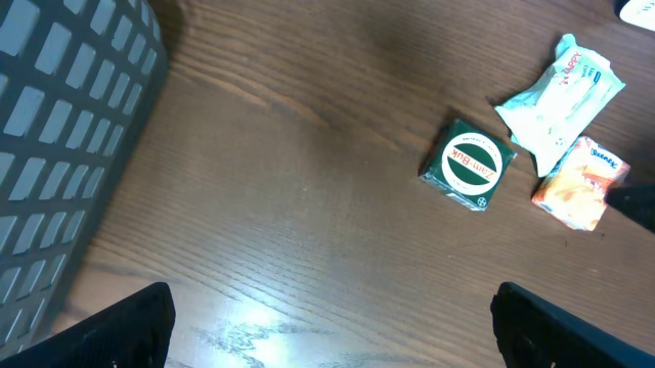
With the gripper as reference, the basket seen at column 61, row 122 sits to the left.
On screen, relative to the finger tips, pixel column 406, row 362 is lower.
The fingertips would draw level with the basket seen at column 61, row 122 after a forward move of 12.0 centimetres.
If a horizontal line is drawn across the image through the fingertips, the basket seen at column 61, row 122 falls above it.
